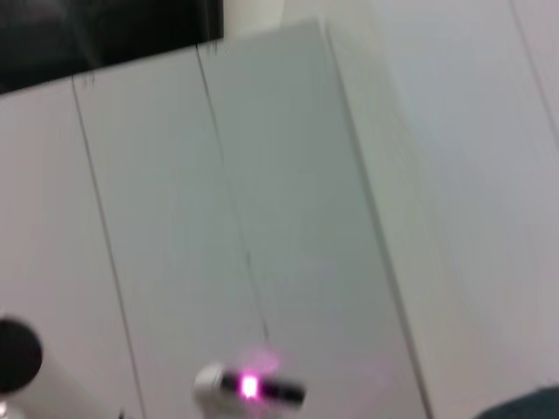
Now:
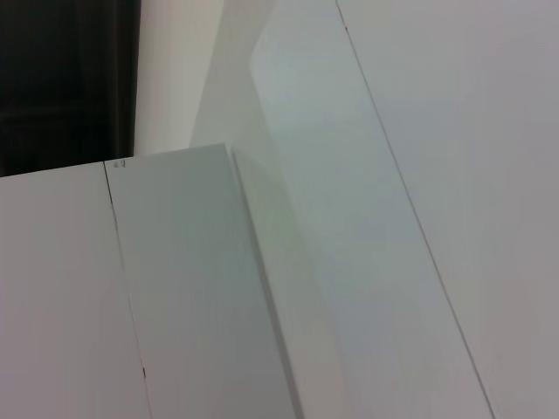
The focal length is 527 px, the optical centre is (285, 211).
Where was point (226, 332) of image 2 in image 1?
[327, 215]
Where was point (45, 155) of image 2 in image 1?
[143, 48]
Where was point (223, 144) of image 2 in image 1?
[316, 16]
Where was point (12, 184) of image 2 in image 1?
[116, 77]
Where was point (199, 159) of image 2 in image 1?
[292, 38]
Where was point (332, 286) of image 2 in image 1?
[438, 167]
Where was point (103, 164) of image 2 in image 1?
[196, 51]
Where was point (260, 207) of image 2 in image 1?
[359, 87]
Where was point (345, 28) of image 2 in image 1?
out of view
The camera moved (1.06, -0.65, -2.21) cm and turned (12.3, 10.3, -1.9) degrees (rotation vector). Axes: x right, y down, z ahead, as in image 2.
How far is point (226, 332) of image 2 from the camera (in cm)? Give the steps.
Match in image 1: (327, 215)
Lens distortion: small
Corrected for the turn = (327, 215) rotated by (-12.3, -10.3, 1.9) degrees = (229, 330)
Parallax in x = 229 - 226 = 3 px, too small to triangulate
Depth ≈ 144.8 cm
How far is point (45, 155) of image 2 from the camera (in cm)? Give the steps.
Match in image 1: (143, 48)
Lens distortion: small
Corrected for the turn = (143, 48) rotated by (-12.3, -10.3, 1.9) degrees = (48, 153)
Parallax in x = 48 - 45 = 3 px, too small to triangulate
Depth ≈ 427.5 cm
